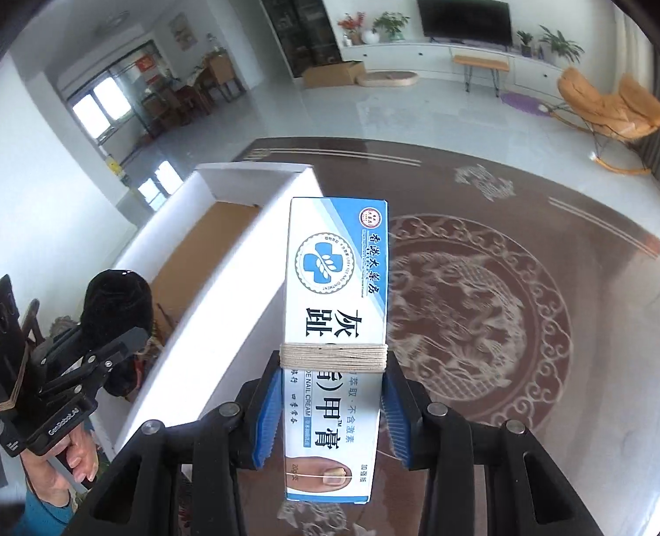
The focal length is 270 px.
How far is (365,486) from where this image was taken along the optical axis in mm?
93

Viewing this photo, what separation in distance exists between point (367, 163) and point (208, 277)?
382 millimetres

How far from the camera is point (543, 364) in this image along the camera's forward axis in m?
0.228

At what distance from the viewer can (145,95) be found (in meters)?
3.329

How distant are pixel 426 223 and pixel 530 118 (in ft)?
6.616

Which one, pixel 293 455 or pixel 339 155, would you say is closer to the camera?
pixel 293 455

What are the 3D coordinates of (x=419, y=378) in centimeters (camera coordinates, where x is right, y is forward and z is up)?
(10.1, 26.9, -12.2)

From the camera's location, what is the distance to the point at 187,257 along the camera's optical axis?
0.495 m

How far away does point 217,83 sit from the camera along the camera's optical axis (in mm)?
3123

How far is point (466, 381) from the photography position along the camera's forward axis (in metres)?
0.250

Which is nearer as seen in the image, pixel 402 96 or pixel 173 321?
pixel 173 321

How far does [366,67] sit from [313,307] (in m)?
3.155

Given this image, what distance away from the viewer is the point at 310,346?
0.347 feet

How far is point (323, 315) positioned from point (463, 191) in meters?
0.411

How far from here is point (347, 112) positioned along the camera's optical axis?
1.960m

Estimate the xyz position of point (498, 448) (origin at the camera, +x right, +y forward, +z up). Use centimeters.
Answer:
(5.2, 5.6, -5.4)

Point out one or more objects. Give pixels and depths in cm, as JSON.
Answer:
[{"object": "blue-and-white nail cream carton", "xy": [337, 295], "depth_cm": 11.0}, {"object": "sock", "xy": [116, 299], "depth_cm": 16.4}]

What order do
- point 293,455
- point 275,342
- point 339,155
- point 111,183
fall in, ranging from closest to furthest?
1. point 293,455
2. point 275,342
3. point 339,155
4. point 111,183
